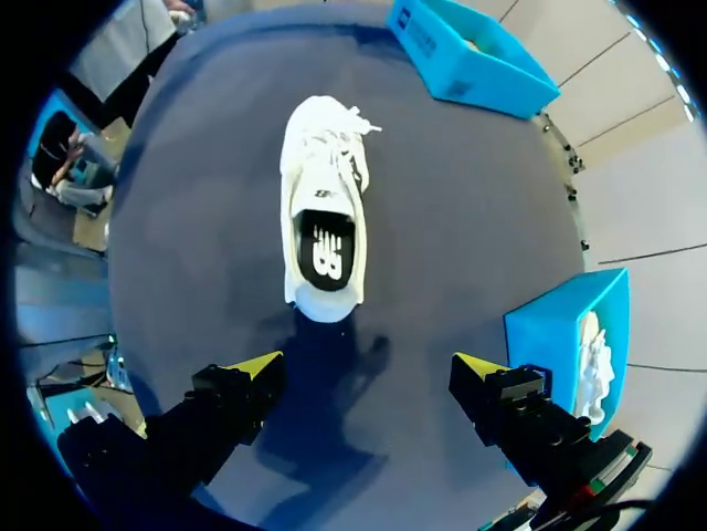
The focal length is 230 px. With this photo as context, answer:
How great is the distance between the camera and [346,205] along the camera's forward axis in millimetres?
193

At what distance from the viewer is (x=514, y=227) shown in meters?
0.343

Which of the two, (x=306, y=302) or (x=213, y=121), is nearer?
(x=306, y=302)

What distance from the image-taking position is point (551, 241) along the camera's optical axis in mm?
364

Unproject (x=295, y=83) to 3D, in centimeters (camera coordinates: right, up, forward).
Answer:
(-12.9, 33.0, 29.3)

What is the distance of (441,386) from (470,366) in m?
0.244

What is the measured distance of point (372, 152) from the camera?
30.6 centimetres

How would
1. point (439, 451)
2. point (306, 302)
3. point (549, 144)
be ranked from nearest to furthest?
1. point (306, 302)
2. point (439, 451)
3. point (549, 144)

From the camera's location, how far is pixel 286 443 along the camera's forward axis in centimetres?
24.6

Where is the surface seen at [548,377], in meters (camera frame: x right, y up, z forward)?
(0.251, -0.148, 0.229)

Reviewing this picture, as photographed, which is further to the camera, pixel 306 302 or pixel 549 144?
pixel 549 144

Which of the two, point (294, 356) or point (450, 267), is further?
point (450, 267)

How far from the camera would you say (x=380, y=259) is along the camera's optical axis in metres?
0.293

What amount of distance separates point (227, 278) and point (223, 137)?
221mm

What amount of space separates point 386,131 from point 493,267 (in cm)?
26.9

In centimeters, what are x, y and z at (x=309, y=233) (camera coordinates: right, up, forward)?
(-6.3, 4.1, 23.9)

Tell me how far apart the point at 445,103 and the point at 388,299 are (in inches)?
15.11

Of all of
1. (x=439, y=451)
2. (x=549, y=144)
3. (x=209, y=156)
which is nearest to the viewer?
(x=209, y=156)

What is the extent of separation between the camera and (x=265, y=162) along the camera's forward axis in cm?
27.5

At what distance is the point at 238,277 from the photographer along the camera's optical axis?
0.844 ft

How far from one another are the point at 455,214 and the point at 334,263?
7.80 inches

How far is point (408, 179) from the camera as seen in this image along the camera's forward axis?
1.023 ft

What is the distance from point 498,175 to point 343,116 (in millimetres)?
291
